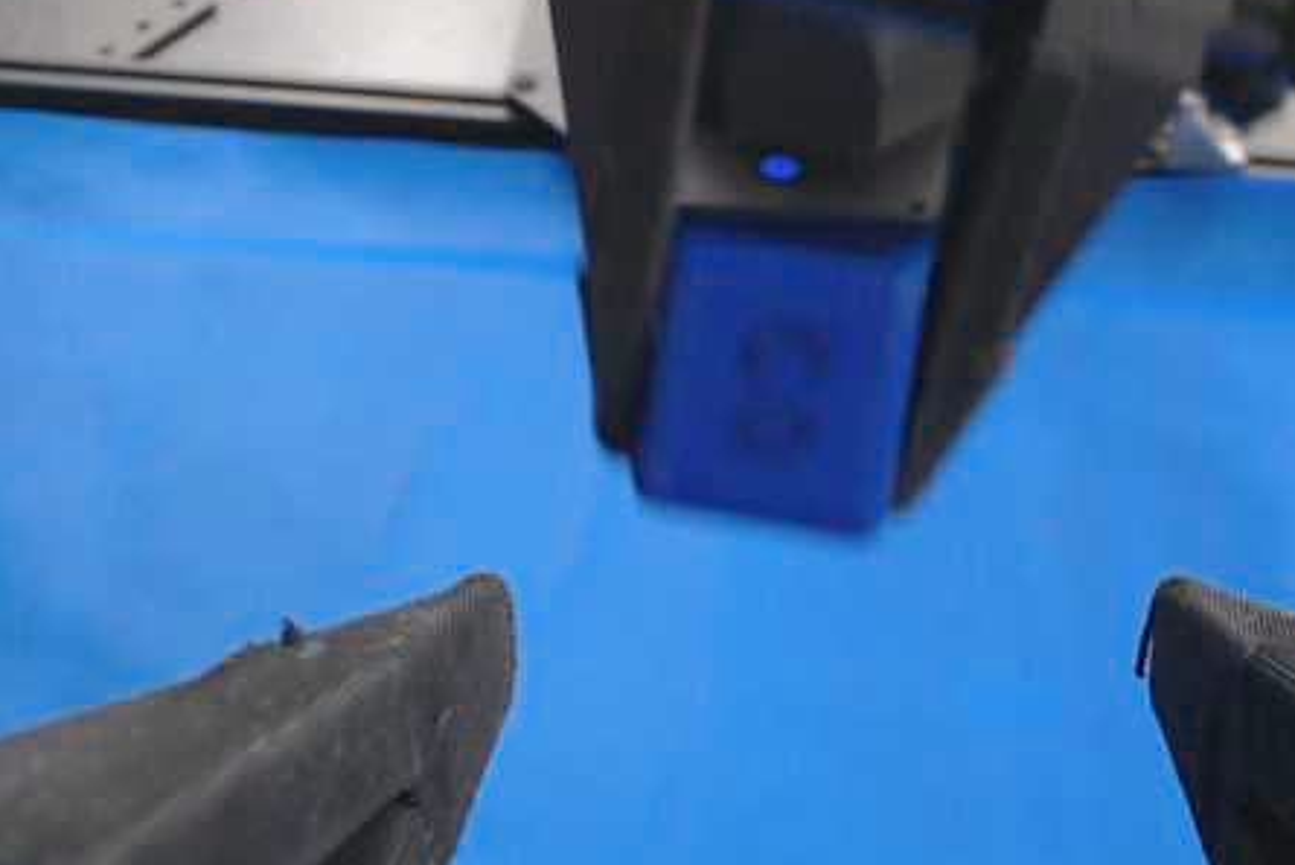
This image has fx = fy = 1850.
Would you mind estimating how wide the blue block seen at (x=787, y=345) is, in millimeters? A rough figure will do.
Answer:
The blue block seen at (x=787, y=345): about 29mm.
